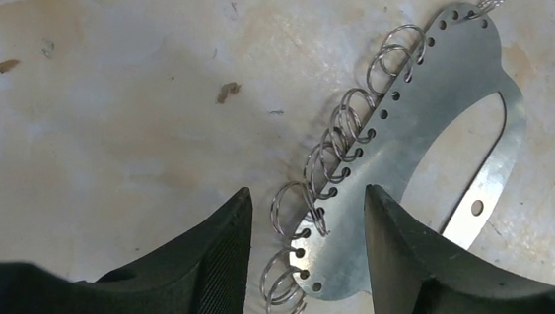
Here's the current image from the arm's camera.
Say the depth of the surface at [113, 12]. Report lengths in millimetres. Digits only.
155
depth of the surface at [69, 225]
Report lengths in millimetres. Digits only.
158
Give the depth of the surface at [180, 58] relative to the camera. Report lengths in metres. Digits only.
0.162
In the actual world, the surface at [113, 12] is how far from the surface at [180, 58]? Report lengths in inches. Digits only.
1.1
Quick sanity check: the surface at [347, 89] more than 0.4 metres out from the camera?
no
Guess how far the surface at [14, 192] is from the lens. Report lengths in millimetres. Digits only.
153
